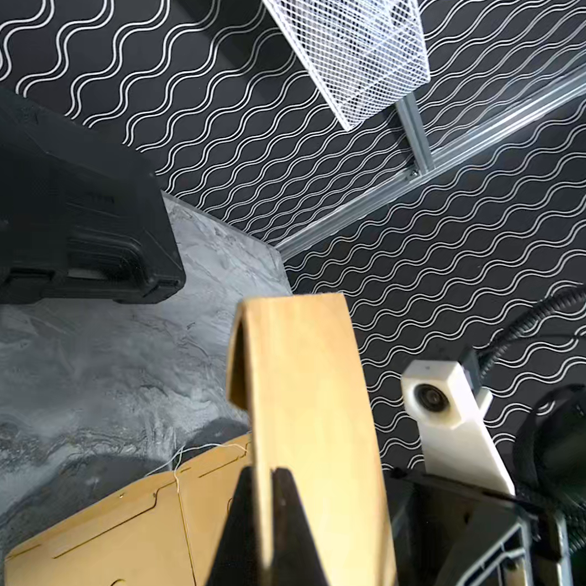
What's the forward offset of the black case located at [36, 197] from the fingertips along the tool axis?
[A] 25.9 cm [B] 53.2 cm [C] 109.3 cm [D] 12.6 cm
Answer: A
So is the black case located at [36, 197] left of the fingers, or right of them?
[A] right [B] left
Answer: B
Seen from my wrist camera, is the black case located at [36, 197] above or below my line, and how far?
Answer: Up 0.2 cm
